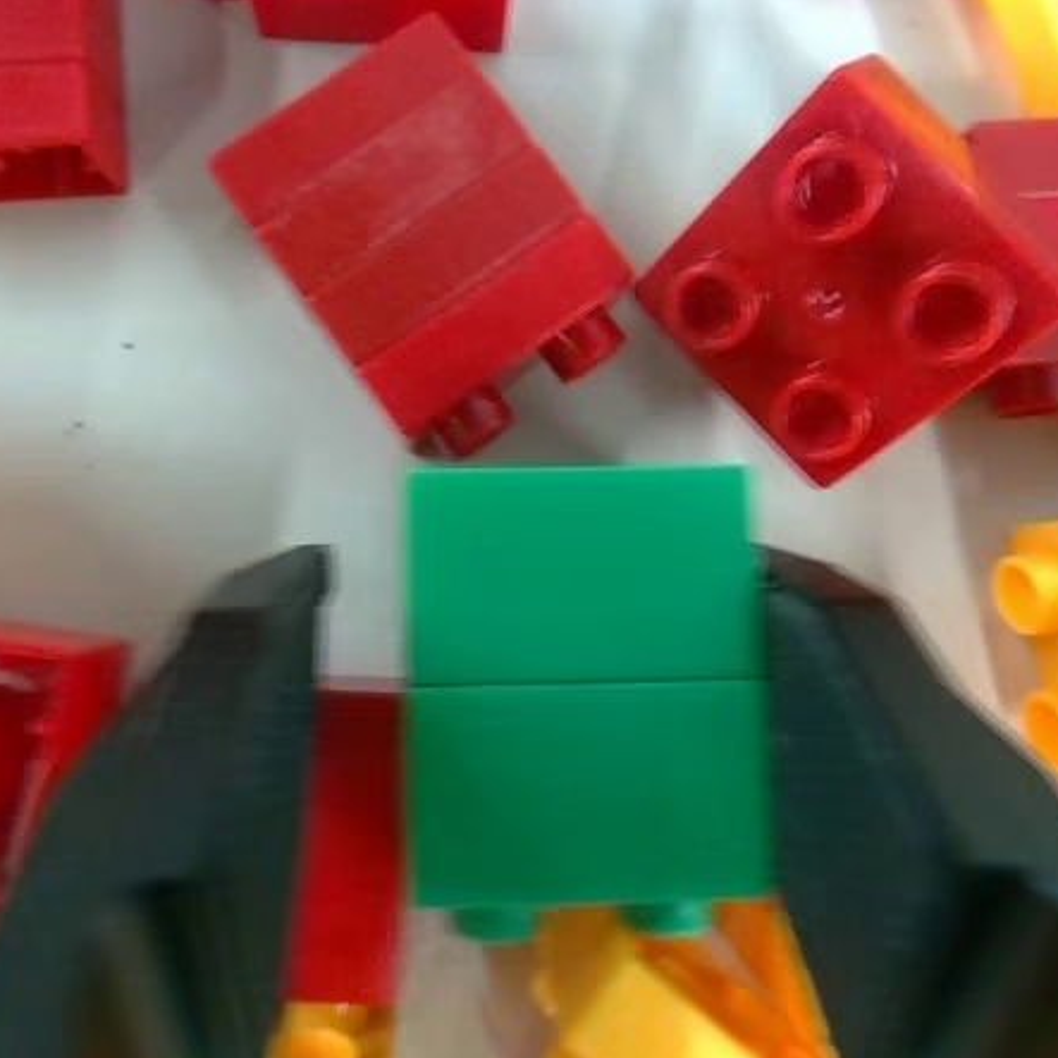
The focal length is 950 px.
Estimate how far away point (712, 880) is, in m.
0.091
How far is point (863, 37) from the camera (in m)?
0.126
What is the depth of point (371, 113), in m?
0.102
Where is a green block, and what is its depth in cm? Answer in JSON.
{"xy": [548, 574], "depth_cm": 9.1}
